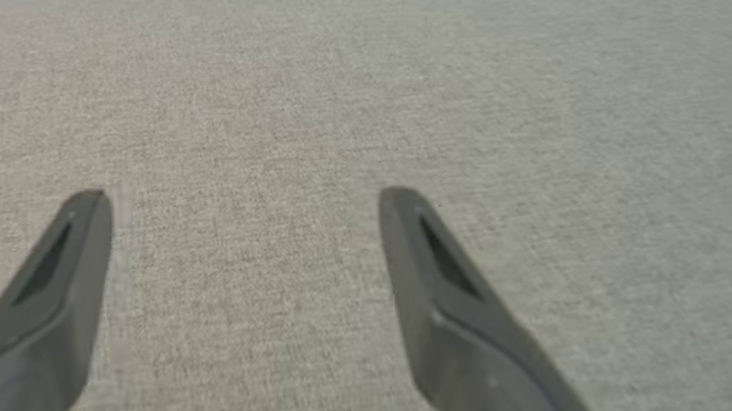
Operator: Tell me how far it is between the spot at pixel (339, 324) and the spot at pixel (336, 103). I need it in millimeters.
Robot: 98
Operator: Please tell me the depth of the spot at pixel (19, 380) as seen from the camera. I need it in millimeters.
Robot: 70
Operator: How far is the spot at pixel (339, 324) from me, looking through this camera? I need it in millimeters.
Robot: 168
Operator: the spot at pixel (657, 377) vs the spot at pixel (550, 92), which is further away
Robot: spot at pixel (550, 92)
Operator: Estimate the distance from the camera to the spot at pixel (418, 8). I need it in millimeters.
Robot: 316
Operator: Need depth of the spot at pixel (15, 322) from the camera. I need it in millimeters.
Robot: 75
